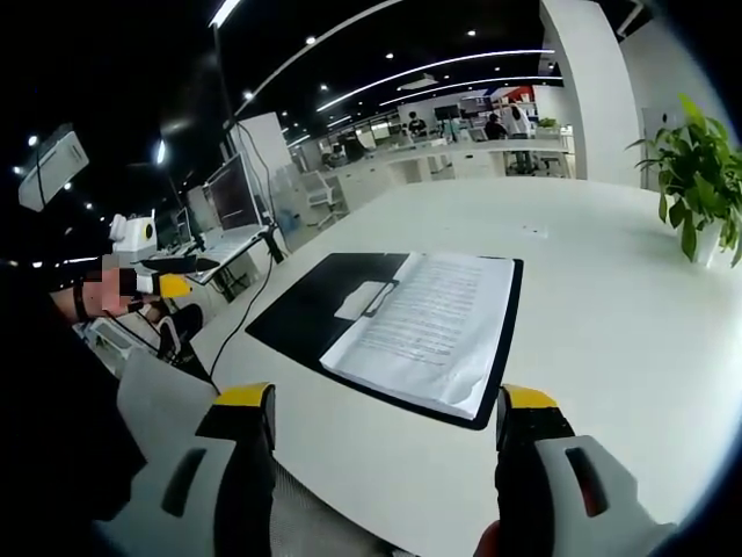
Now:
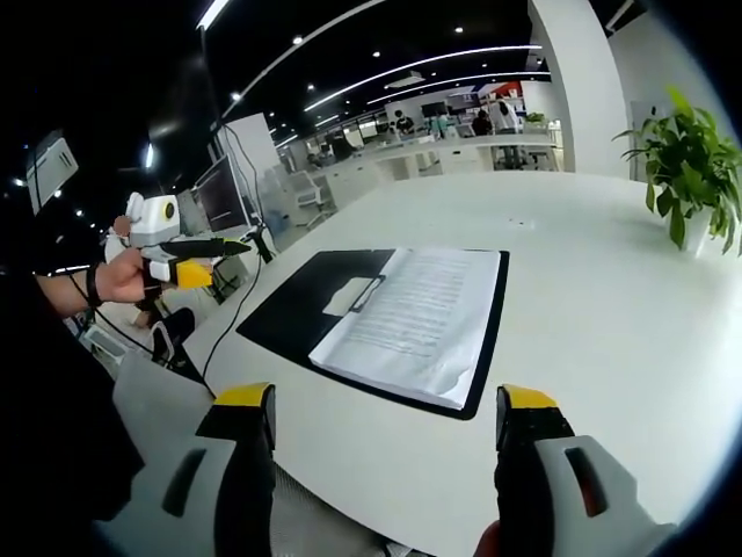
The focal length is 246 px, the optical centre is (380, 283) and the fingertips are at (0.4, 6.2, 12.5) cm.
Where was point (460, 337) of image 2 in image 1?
[474, 346]
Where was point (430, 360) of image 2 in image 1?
[444, 368]
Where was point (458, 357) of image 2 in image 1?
[472, 367]
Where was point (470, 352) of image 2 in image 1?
[483, 361]
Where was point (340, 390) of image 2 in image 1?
[351, 396]
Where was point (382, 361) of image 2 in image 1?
[394, 368]
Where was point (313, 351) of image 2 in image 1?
[324, 355]
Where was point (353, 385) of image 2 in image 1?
[364, 391]
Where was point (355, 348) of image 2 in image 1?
[367, 354]
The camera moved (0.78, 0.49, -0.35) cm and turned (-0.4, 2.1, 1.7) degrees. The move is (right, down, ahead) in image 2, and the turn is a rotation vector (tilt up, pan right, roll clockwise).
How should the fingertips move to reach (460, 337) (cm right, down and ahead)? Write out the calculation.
Same point in image 1: (474, 346)
Lens distortion: small
With the camera's turn undone = (474, 346) rotated by (0.4, -2.1, -1.7) degrees = (465, 341)
Parallax in x = 465 - 460 = 5 px, too small to triangulate
Depth ≈ 27.4 cm
Right of the camera ≈ 9.5 cm
Down from the camera ≈ 6.3 cm
Offset = (right, down, depth) - fingertips = (9.5, 6.3, 27.4) - (0.4, 6.2, 12.5) = (9.1, 0.1, 14.9) cm
If I closed now, would that point be between the fingertips? no
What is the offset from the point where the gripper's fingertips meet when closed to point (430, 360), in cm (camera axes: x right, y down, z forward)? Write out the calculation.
Same point in image 1: (444, 368)
Lens distortion: small
With the camera's turn undone = (444, 368) rotated by (0.4, -2.1, -1.7) degrees = (437, 364)
Parallax in x = 437 - 430 = 7 px, too small to triangulate
Depth ≈ 26.0 cm
Right of the camera ≈ 5.6 cm
Down from the camera ≈ 8.5 cm
Offset = (right, down, depth) - fingertips = (5.6, 8.5, 26.0) - (0.4, 6.2, 12.5) = (5.2, 2.3, 13.5) cm
If I closed now, would that point be between the fingertips? no
